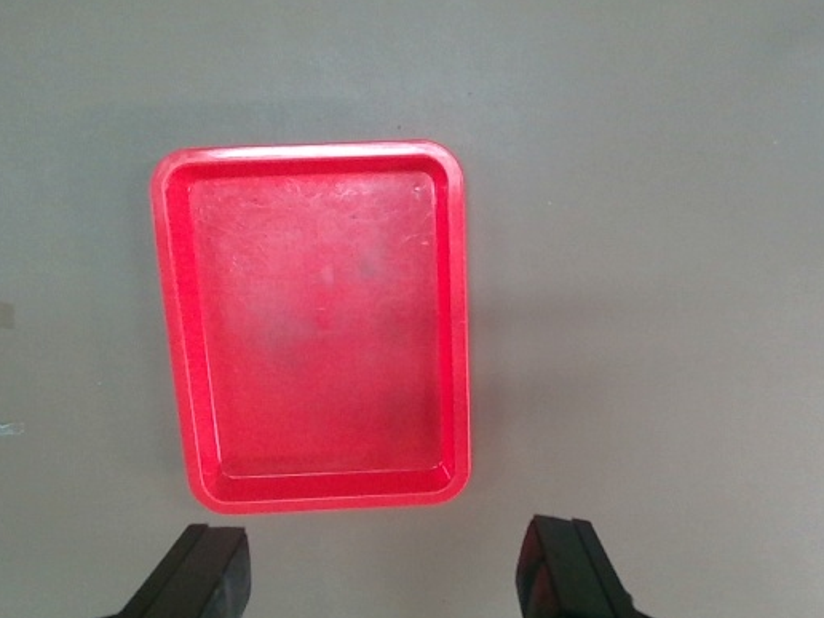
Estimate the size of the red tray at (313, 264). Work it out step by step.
Real span ~ 32.9 cm
Opposite edges: (306, 146), (319, 507)
Span in pixels = sqrt((319 - 306)**2 + (507 - 146)**2) = 361 px
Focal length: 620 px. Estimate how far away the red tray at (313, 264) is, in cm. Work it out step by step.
Depth = focal length * real span / span in pixels = 620 * 32.9 / 361 = 56.5 cm
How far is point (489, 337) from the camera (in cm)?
58.4
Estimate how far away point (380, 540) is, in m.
0.627
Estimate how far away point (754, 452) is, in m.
0.621
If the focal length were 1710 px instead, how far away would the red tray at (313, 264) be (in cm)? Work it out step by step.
Depth = focal length * real span / span in pixels = 1710 * 32.9 / 361 = 155.8 cm
